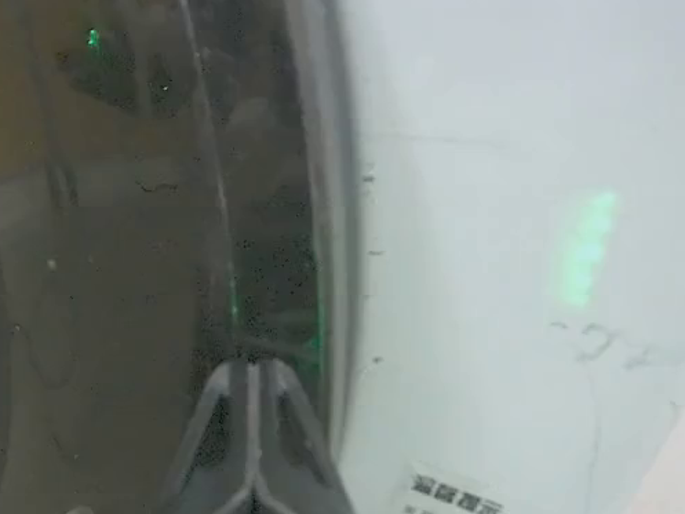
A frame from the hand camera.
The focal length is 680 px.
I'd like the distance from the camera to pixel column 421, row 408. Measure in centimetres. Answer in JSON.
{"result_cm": 14.5}
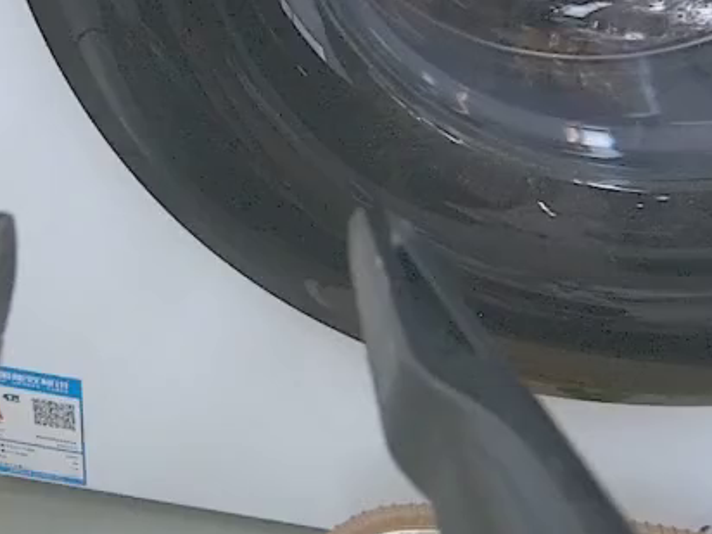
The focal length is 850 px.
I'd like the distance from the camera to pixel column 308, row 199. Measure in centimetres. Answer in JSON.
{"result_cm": 35.1}
